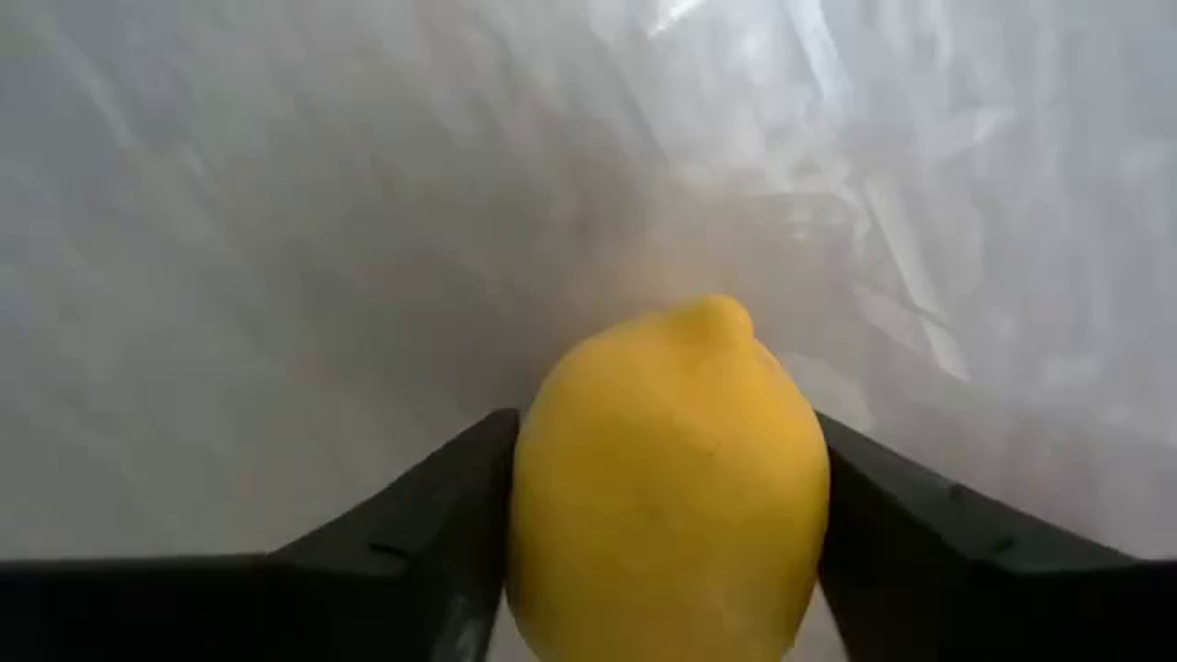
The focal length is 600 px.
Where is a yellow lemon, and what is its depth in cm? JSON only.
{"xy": [672, 495], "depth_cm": 7.7}
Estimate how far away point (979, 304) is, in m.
0.119
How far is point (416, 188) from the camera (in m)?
0.107
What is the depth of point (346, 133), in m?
0.104
